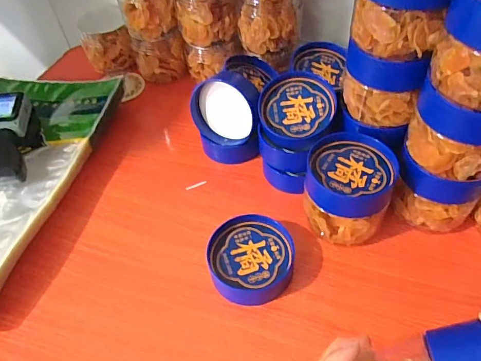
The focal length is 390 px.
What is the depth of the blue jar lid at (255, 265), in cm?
43.4
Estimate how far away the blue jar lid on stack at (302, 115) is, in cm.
48.3
